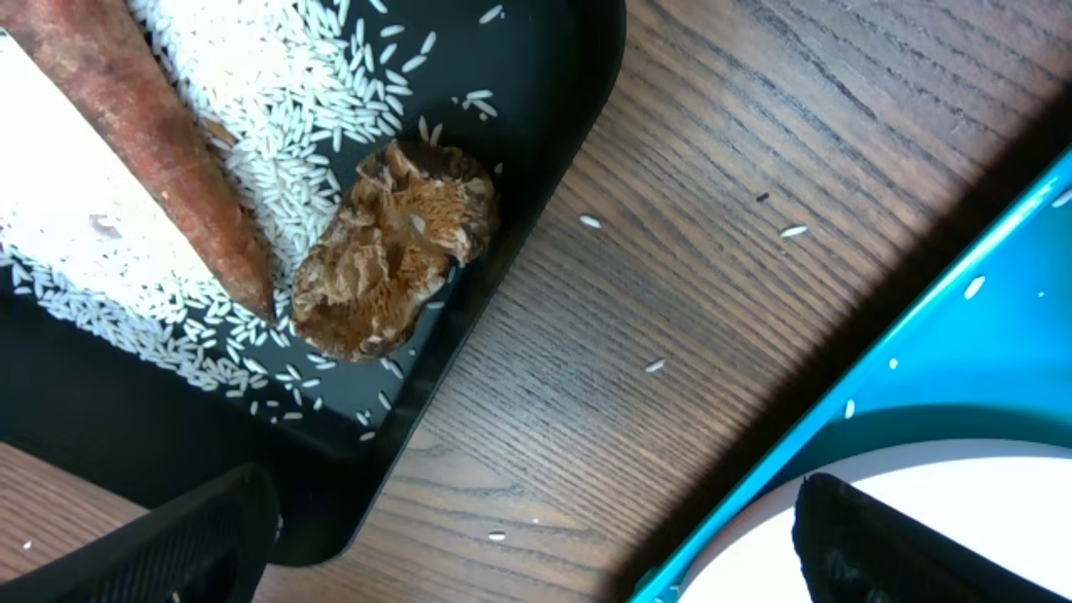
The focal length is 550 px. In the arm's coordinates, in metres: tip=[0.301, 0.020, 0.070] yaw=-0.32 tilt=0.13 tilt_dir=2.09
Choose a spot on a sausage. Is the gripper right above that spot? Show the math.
Sausage: pixel (79, 39)
Where the gripper would land: (559, 321)
Offset right in the picture ≈ -0.113 m
Offset up in the picture ≈ 0.076 m
Picture right, in the arm's axes = (cos(yaw), sin(yaw)) = (cos(-0.32), sin(-0.32)) = (0.949, -0.315)
Picture up, in the arm's axes = (-sin(yaw), cos(yaw)) = (0.315, 0.949)
Move = offset right × picture right + offset up × picture up = -0.113 × (0.949, -0.315) + 0.076 × (0.315, 0.949) = (-0.083, 0.108) m
Goal = tip + move = (0.301, 0.020) + (-0.083, 0.108) = (0.218, 0.128) m
Distance to move = √((-0.083)² + 0.108²) = 0.136 m
Lined up (within 0.02 m)? 0.136 ≥ 0.02, so no
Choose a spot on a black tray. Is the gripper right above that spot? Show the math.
Black tray: pixel (109, 417)
Where the gripper would land: (559, 321)
Offset right in the picture ≈ -0.142 m
Offset up in the picture ≈ -0.032 m
Picture right, in the arm's axes = (cos(yaw), sin(yaw)) = (cos(-0.32), sin(-0.32)) = (0.949, -0.315)
Picture up, in the arm's axes = (-sin(yaw), cos(yaw)) = (0.315, 0.949)
Move = offset right × picture right + offset up × picture up = -0.142 × (0.949, -0.315) + (-0.032) × (0.315, 0.949) = (-0.145, 0.014) m
Goal = tip + move = (0.301, 0.020) + (-0.145, 0.014) = (0.156, 0.034) m
Distance to move = √((-0.145)² + 0.014²) = 0.146 m
Lined up (within 0.02 m)? 0.146 ≥ 0.02, so no
